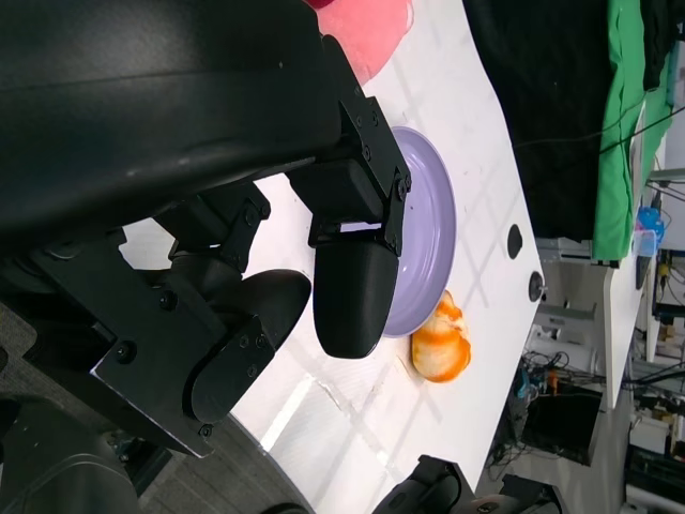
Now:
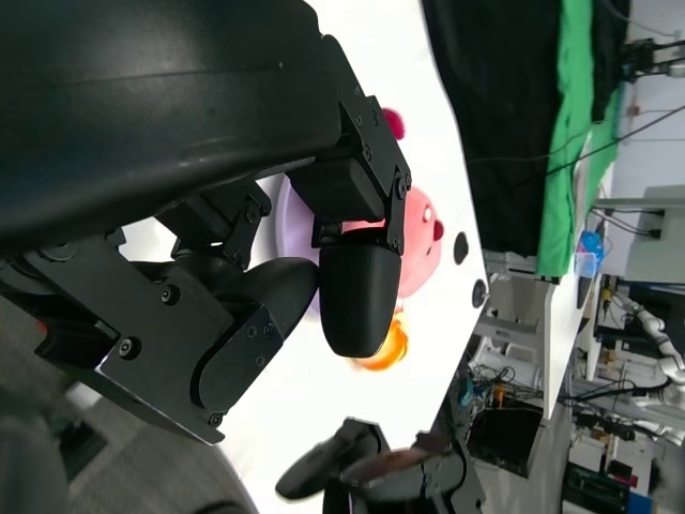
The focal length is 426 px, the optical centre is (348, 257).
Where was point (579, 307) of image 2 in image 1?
[638, 288]
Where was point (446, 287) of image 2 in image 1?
[503, 284]
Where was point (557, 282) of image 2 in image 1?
[616, 265]
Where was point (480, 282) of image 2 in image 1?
[535, 274]
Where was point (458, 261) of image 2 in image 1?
[512, 255]
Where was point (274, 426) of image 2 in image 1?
[342, 450]
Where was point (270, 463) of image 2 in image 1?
[341, 487]
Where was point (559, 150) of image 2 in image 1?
[613, 126]
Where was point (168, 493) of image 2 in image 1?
[231, 498]
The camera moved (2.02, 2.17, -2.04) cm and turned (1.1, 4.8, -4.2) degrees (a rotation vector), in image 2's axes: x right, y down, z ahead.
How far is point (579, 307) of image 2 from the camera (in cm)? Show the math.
Match in image 1: (638, 288)
Lens distortion: small
Corrected for the turn = (638, 288) rotated by (-1.1, -4.8, 4.2) degrees = (586, 313)
Shift in x = 586 - 579 = 7 px, too small to triangulate
Estimated depth ≈ 158.2 cm
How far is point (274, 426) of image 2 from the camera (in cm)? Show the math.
Match in image 1: (342, 450)
Lens distortion: small
Corrected for the turn = (342, 450) rotated by (-1.1, -4.8, 4.2) degrees = (291, 459)
Shift in y = 459 - 426 = 33 px
Pixels from centre = 459 - 257 = 202 px
Depth = (focal length * move down - pixels from centre * move ahead) / shift = (426 * 2.17 - 202 * (-2.04)) / 33 = (924.42 - (-412.08)) / 33 = 1336.5 / 33 = 40.5 cm
